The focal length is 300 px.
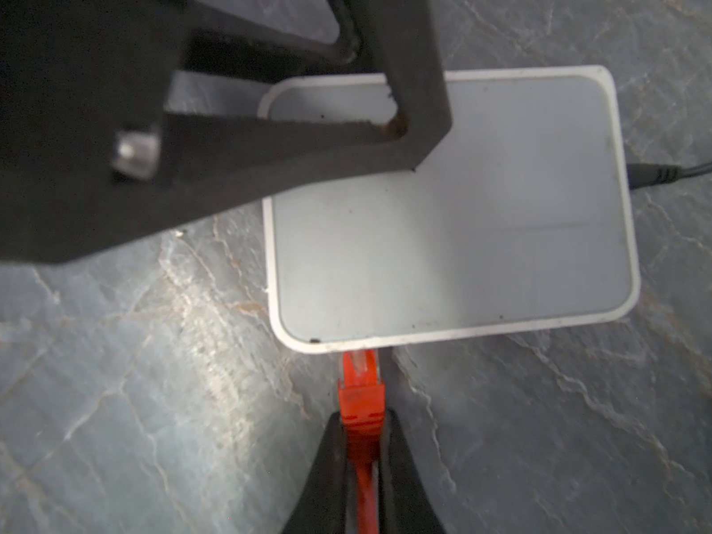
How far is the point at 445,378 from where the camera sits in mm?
102

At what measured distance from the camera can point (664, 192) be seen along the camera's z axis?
0.11 m

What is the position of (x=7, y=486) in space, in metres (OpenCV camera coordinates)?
(-0.105, 0.062, 0.094)

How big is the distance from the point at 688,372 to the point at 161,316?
0.601 ft

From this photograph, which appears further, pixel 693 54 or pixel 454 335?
pixel 693 54

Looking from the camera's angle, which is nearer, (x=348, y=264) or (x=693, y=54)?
(x=348, y=264)

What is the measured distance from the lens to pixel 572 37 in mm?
109

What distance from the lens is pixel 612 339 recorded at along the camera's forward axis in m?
0.11

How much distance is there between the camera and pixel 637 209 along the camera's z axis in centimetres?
10.8

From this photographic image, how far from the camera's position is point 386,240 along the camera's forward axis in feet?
0.28

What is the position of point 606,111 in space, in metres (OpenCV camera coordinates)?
(0.078, -0.046, 0.091)

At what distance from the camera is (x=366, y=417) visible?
8.6 cm

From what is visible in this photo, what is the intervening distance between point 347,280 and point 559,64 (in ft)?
0.36

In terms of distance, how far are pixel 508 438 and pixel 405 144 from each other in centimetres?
9.6

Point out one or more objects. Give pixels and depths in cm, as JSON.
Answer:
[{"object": "white switch", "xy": [449, 221], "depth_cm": 8.7}, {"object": "plug", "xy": [362, 384], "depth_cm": 8.6}]

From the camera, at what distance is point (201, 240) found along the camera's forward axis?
0.10 meters

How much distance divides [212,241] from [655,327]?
0.518ft
